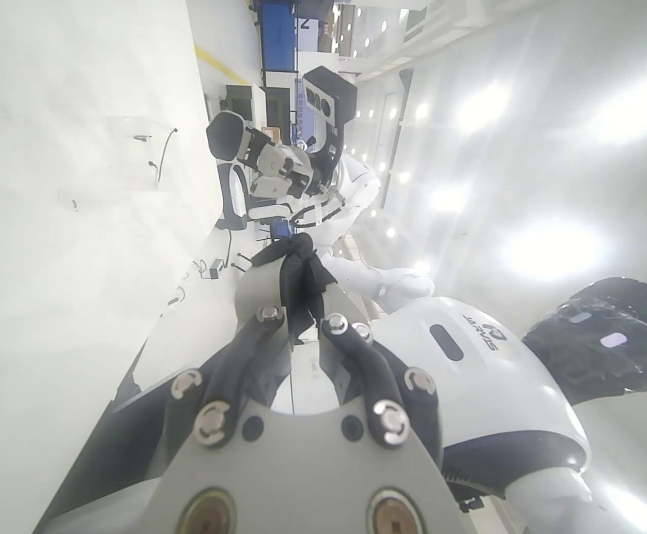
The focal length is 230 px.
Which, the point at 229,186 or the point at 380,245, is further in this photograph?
the point at 380,245

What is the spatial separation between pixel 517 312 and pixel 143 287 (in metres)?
4.689

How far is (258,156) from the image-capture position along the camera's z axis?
310mm

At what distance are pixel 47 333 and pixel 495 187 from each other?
4.873 metres

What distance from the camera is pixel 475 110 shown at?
3.978 m

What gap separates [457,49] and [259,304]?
6056 millimetres

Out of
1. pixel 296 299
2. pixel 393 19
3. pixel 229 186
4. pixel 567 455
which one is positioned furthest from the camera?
pixel 393 19

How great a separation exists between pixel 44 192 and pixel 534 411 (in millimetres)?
607

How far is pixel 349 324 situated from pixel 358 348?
0.012 metres

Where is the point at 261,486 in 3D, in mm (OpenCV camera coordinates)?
(-13, 46, 48)

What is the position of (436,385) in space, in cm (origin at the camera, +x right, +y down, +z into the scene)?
(16.6, 17.6, 35.8)

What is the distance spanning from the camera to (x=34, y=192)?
0.187 m

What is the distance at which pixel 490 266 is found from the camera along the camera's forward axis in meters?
3.990

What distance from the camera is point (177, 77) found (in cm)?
44.6

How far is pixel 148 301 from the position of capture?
34.5 centimetres

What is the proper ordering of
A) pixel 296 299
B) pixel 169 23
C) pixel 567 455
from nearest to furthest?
pixel 296 299
pixel 567 455
pixel 169 23

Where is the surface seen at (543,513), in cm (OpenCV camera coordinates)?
(26.0, 29.2, 29.7)

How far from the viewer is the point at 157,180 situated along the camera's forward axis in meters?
0.375

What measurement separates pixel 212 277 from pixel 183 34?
2.147 metres

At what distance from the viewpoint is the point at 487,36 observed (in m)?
3.744

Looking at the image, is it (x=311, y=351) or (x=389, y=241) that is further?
(x=389, y=241)

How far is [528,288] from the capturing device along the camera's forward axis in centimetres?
357.3

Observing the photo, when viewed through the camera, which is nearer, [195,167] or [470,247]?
[195,167]
